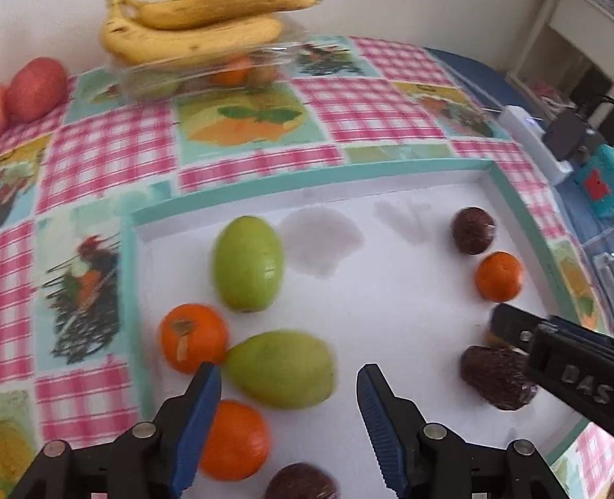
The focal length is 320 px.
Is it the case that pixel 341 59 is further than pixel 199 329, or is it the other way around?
pixel 341 59

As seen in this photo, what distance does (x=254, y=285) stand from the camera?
151 mm

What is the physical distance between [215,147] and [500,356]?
0.241m

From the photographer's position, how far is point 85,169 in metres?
0.204

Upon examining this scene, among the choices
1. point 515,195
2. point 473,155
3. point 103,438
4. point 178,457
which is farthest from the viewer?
point 473,155

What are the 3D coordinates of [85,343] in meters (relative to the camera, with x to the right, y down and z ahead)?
(-0.131, 0.052, 0.149)

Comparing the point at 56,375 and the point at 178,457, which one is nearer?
the point at 178,457

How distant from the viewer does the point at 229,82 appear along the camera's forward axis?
0.270 meters

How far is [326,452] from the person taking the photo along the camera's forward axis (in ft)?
0.460

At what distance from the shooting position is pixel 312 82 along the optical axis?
304mm

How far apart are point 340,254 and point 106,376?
6.29 inches

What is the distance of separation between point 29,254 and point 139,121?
0.148m

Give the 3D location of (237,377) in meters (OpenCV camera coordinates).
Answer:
(-0.032, 0.059, 0.137)

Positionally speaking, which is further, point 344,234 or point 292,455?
point 344,234

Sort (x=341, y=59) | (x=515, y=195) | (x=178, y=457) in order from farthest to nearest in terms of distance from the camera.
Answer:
(x=341, y=59), (x=515, y=195), (x=178, y=457)

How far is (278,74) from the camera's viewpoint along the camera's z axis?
0.278 m

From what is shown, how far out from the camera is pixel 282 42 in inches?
10.05

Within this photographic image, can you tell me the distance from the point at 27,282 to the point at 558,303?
0.402m

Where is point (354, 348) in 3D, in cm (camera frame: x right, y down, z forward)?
(2.7, 5.5, 17.1)

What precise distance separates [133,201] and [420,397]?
0.741 feet

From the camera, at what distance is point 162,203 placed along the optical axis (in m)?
0.169

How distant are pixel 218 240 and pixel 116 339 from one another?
8.5 cm

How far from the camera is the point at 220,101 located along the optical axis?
263mm
